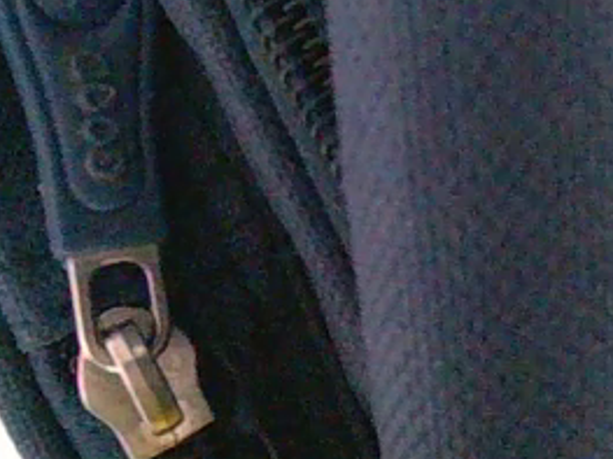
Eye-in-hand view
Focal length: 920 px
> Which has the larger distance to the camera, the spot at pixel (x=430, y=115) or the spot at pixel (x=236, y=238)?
the spot at pixel (x=236, y=238)
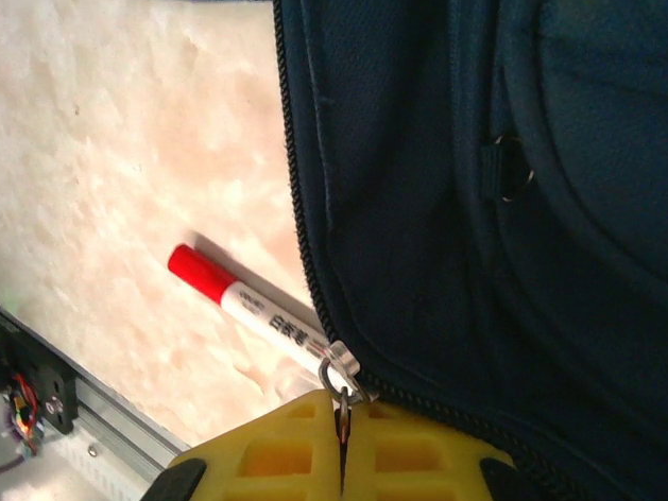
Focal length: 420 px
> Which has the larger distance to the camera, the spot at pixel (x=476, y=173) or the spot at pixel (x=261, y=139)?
the spot at pixel (x=261, y=139)
